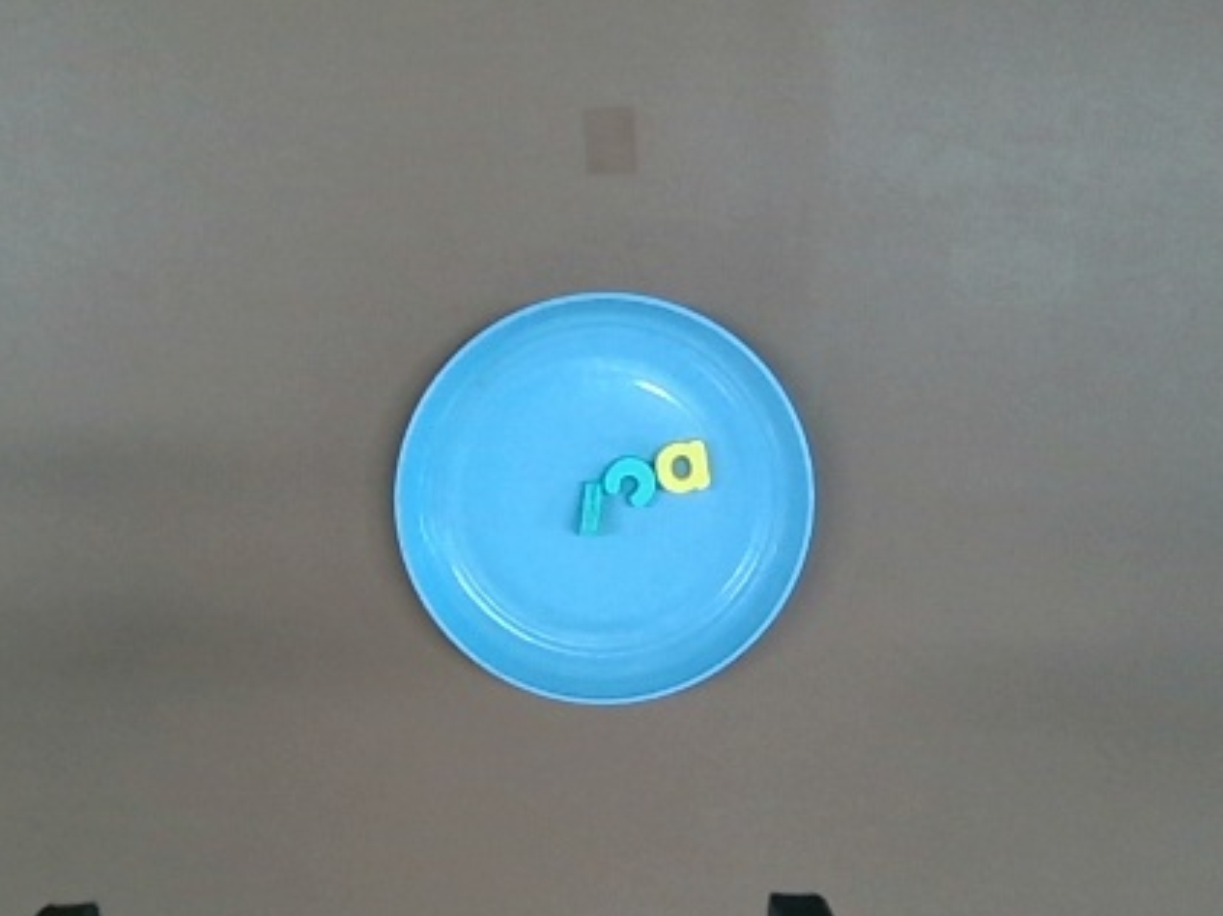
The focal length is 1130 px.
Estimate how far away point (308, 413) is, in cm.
55.2
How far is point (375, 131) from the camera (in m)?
0.527
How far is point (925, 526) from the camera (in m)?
0.553
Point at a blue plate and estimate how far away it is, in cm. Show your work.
Position in the image: (583, 592)
Edges: (395, 498), (812, 498)
Size in the image = 812 - 395 = 417 px
True size ≈ 19.8 cm
Depth = focal length × true size / size in the image = 1130 × 19.8 / 417 = 53.7 cm
